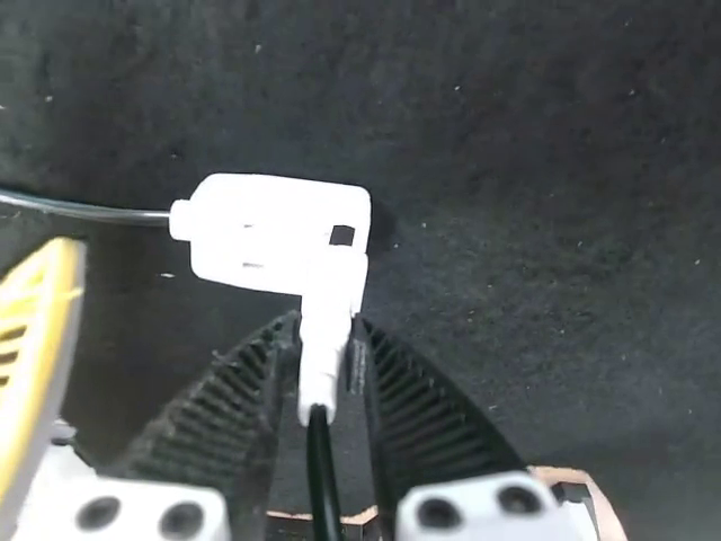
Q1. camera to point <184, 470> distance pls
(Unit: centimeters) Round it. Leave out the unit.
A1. 8

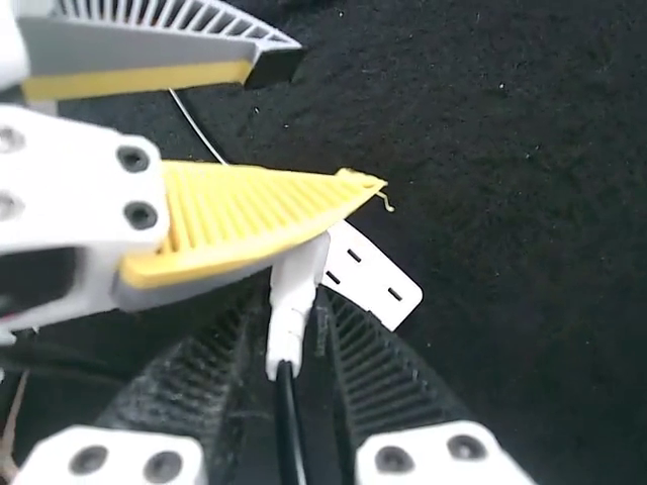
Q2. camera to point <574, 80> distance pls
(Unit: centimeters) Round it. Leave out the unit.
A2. 20

